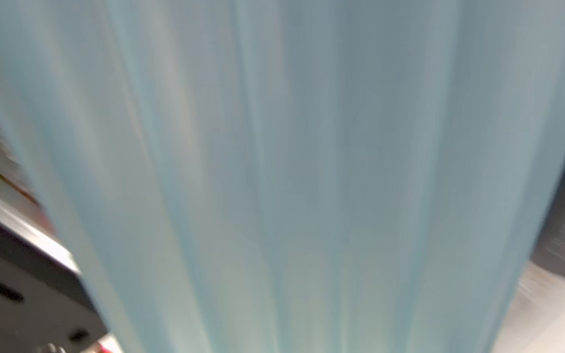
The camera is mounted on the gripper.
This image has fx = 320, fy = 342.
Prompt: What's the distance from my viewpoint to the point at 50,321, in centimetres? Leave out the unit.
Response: 14.7

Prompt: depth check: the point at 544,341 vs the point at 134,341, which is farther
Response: point at 544,341

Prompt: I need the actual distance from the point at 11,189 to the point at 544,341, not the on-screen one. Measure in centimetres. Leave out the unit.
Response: 26.8

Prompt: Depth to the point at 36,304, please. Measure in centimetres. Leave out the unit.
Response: 14.2

